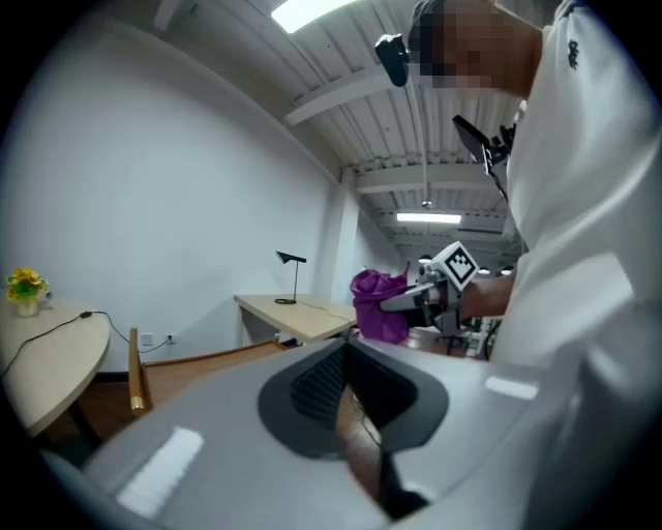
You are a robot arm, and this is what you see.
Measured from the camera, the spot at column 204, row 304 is 106.2 cm away.
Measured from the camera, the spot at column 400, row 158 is 201.1 cm away.
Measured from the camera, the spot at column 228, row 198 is 116.4 cm away.
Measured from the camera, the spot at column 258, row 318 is 150.4 cm away.
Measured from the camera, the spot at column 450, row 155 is 162.0 cm away.
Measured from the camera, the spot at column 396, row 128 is 150.8 cm away.
